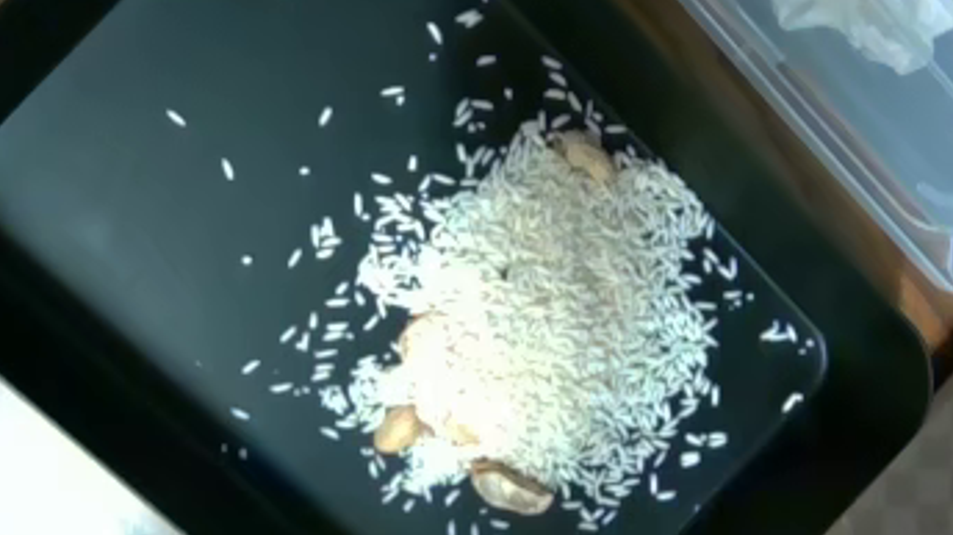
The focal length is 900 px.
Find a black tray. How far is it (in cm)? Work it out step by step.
Location: (54, 220)
Endpoints: (169, 516), (638, 37)
Size in the image = sqrt((638 - 169)^2 + (516 - 37)^2) = 670 px
Actual size ≈ 20.2 cm
Depth = focal length * actual size / size in the image = 900 * 20.2 / 670 = 27.1 cm
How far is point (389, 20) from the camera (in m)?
0.277
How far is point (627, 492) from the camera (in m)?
0.303
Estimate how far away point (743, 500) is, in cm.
30.4
